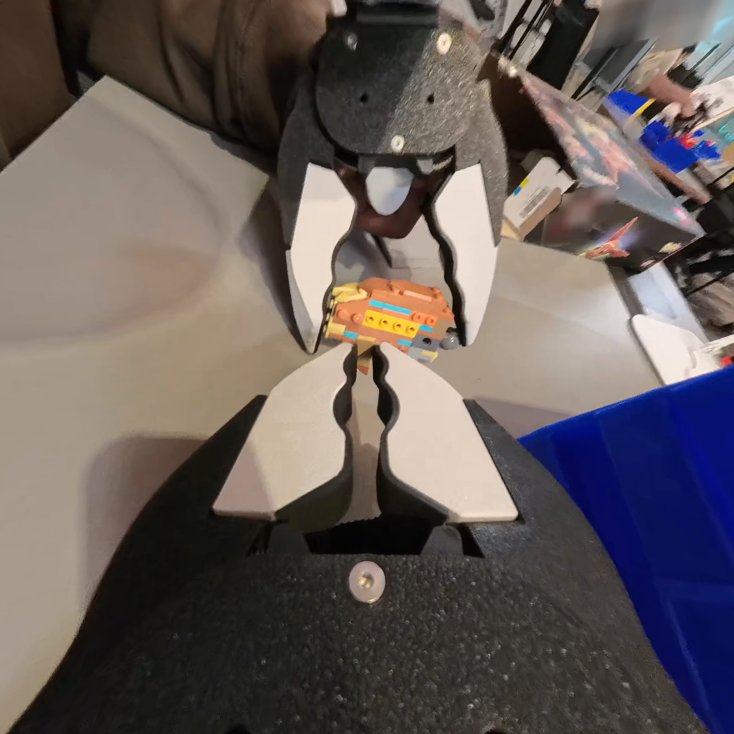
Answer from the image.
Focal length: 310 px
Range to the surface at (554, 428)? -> It's 15.6 centimeters away.
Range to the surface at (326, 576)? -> It's 5.0 centimeters away.
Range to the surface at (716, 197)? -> It's 266.3 centimeters away.
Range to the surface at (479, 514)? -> It's 6.4 centimeters away.
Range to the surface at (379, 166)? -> It's 15.7 centimeters away.
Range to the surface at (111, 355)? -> It's 14.2 centimeters away.
